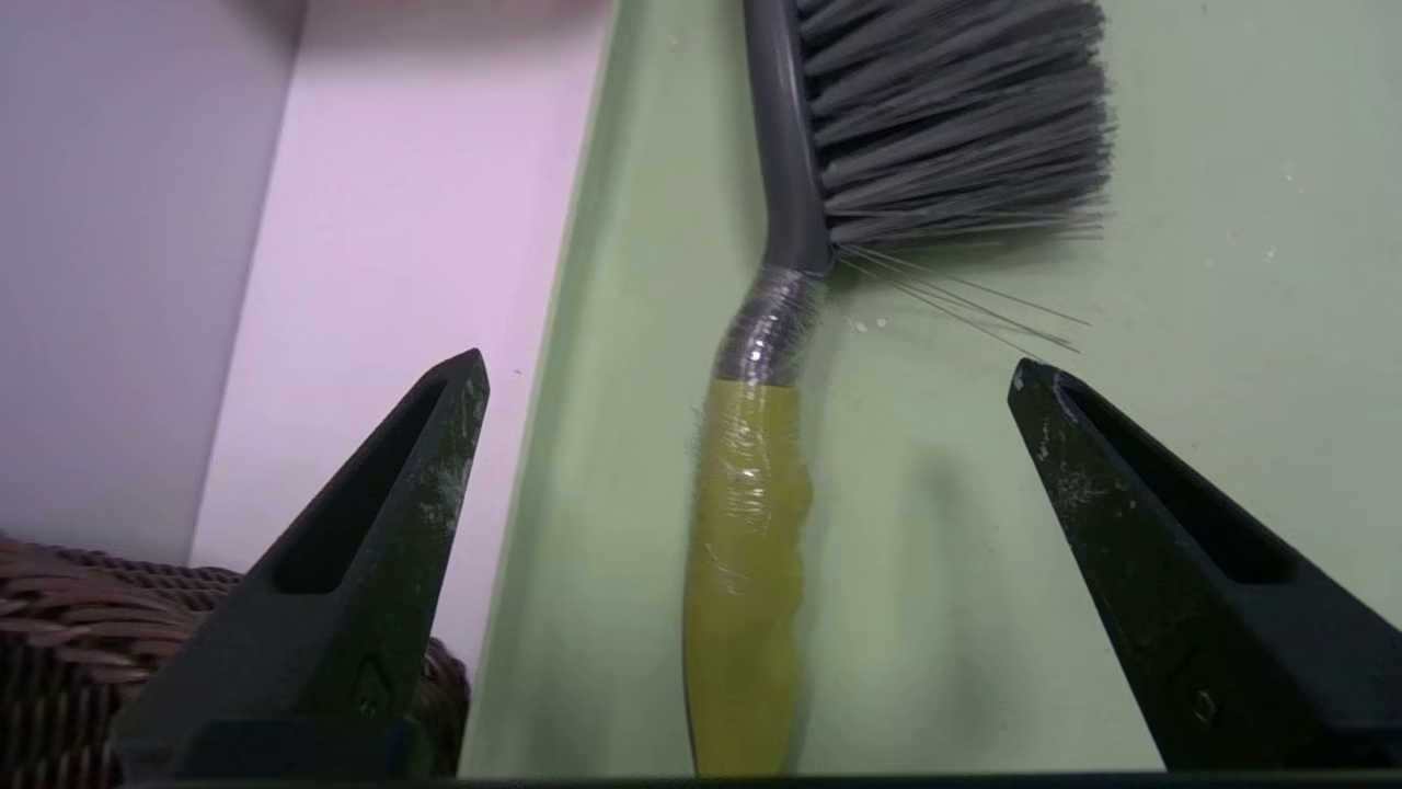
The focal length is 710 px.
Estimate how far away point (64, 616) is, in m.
0.14
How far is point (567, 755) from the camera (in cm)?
20.9
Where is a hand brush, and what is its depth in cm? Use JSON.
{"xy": [932, 124], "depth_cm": 15.2}
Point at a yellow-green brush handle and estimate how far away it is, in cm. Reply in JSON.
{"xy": [751, 472], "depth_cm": 16.5}
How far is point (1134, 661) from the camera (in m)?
0.09
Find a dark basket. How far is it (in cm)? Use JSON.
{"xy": [104, 612], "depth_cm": 14.0}
